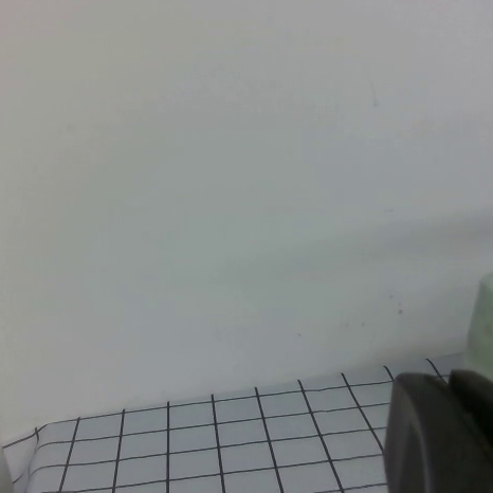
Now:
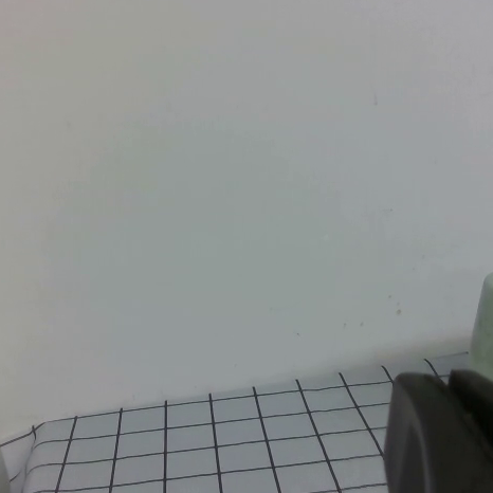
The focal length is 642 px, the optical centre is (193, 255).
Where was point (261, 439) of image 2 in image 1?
[264, 439]
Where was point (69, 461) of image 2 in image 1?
[72, 463]
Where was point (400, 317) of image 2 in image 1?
[401, 318]
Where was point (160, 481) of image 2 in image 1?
[163, 482]
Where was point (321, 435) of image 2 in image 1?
[323, 435]
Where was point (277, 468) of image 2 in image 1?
[280, 468]
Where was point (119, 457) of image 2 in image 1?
[121, 458]
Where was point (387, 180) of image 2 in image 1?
[388, 181]
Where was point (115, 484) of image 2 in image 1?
[118, 485]
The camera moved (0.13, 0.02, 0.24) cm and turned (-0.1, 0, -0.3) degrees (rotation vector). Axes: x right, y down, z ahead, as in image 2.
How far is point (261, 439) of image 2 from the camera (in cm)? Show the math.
Same point in image 1: (264, 439)
Lens distortion: small
Corrected for the turn = (264, 439) rotated by (0.1, 0, 0.3) degrees = (263, 438)
Disparity in x = 263 − 261 = 2 px, too small to triangulate
Estimated depth ≈ 58.8 cm
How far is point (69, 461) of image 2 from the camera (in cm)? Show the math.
Same point in image 1: (72, 463)
Lens distortion: small
Corrected for the turn = (72, 463) rotated by (0.1, 0, 0.3) degrees = (71, 461)
Disparity in x = 71 − 69 = 2 px, too small to triangulate
Estimated depth ≈ 59.1 cm
